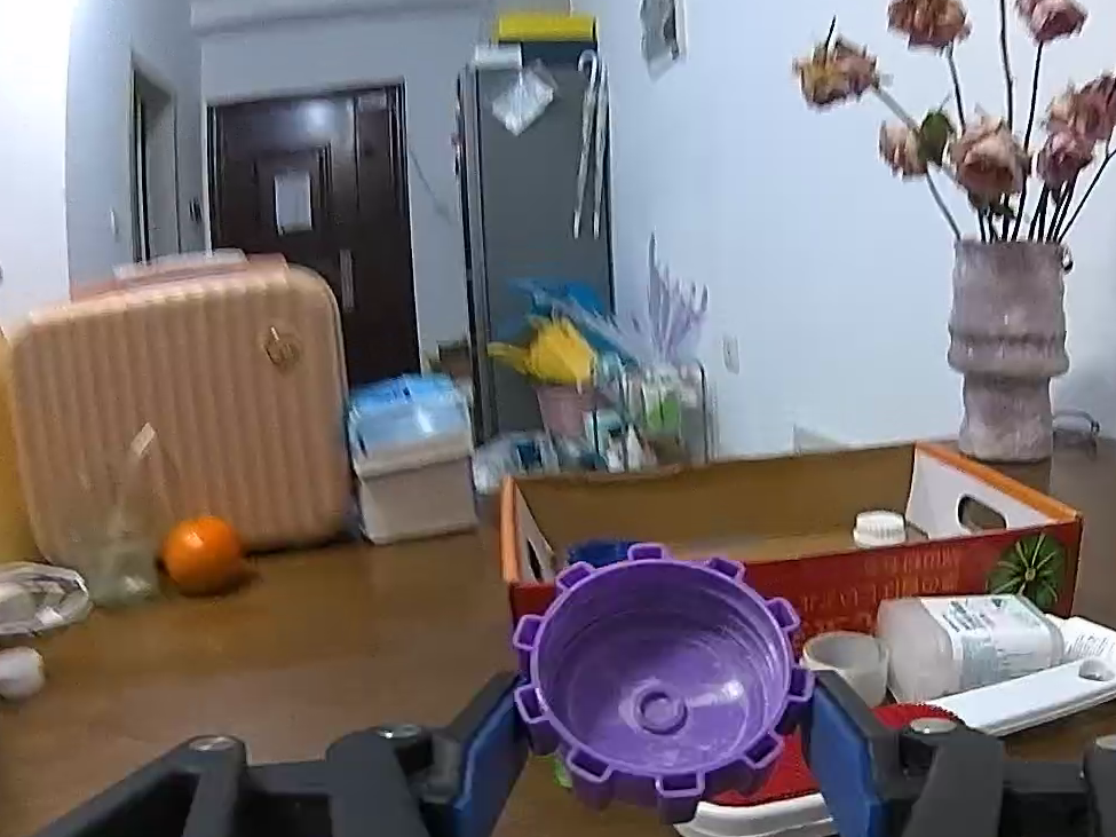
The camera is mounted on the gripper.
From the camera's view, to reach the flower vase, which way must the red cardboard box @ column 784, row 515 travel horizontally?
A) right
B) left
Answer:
A
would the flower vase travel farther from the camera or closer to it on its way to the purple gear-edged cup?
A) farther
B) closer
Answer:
B
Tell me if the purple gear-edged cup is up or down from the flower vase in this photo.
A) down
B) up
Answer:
A
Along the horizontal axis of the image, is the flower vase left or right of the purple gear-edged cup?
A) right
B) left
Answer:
A
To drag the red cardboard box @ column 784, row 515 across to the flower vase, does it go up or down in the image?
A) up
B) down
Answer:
A
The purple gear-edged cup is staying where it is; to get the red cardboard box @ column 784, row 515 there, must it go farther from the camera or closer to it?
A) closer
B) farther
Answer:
A
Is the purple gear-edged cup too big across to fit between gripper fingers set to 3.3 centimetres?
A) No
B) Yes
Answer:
B
